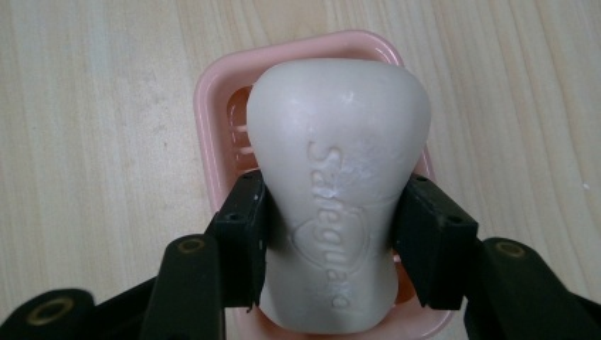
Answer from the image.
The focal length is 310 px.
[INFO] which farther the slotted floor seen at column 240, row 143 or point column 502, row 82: point column 502, row 82
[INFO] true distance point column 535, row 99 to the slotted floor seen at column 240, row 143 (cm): 14.7
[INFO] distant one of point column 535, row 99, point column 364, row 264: point column 535, row 99
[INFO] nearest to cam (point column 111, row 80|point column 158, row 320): point column 158, row 320
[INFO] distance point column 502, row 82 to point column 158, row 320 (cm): 17.6
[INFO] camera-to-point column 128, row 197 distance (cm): 14.5
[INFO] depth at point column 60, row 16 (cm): 15.3
